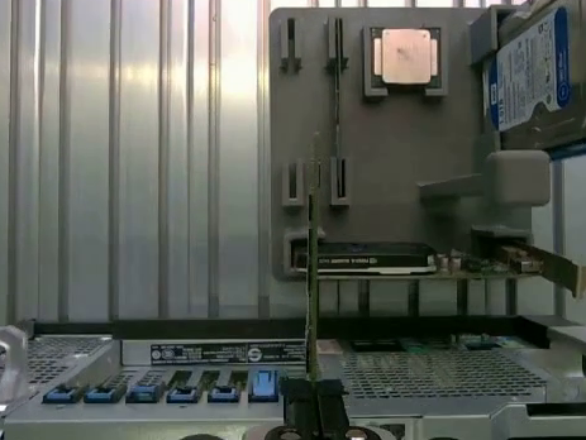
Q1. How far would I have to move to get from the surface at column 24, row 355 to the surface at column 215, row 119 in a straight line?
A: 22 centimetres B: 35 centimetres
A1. A

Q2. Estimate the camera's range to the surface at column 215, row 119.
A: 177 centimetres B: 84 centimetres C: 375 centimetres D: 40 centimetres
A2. D

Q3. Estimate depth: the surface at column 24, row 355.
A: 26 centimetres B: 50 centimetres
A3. A

